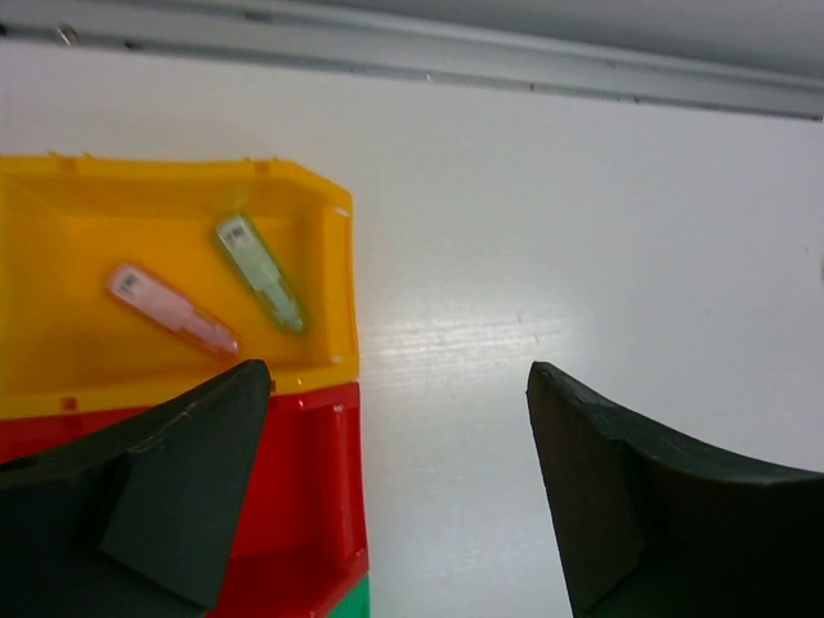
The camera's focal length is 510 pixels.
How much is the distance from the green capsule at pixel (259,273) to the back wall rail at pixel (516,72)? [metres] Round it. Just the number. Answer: 0.27
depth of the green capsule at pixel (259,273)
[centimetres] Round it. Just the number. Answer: 31
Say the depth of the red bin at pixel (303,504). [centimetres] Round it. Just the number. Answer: 33
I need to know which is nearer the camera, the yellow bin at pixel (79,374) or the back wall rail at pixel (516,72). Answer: yellow bin
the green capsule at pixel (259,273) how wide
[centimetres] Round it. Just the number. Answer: 2
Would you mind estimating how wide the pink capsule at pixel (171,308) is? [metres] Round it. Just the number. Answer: 0.02
